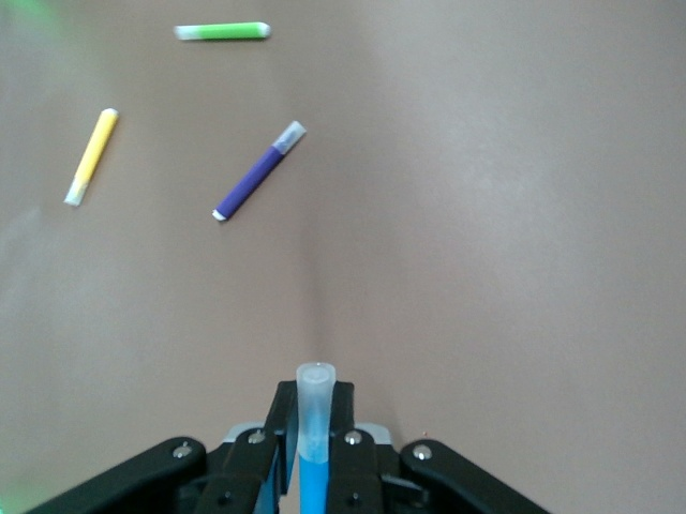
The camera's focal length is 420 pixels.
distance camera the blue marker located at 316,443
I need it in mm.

154 mm.

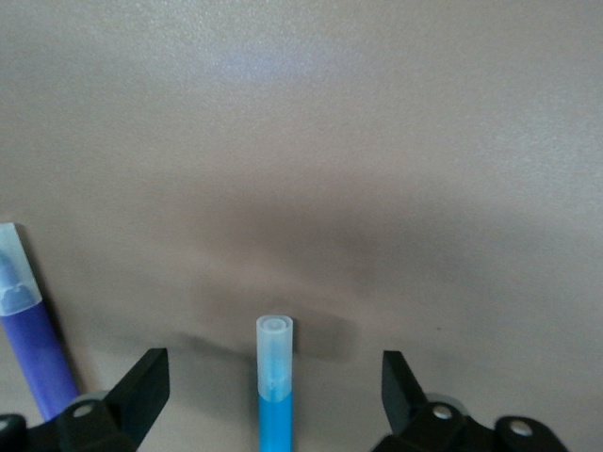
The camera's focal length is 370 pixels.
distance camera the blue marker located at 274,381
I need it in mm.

160 mm.

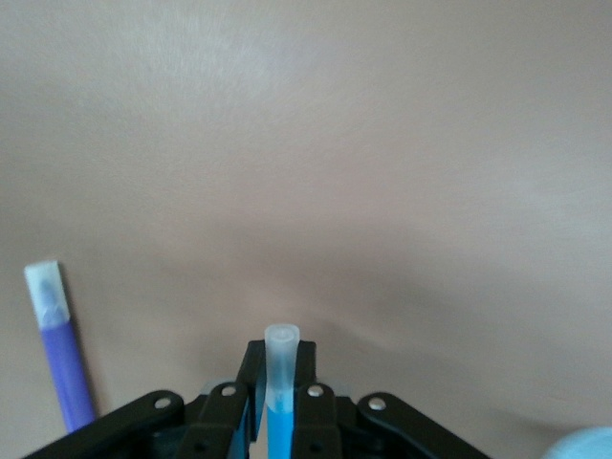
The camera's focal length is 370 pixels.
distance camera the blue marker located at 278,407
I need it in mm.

157 mm.

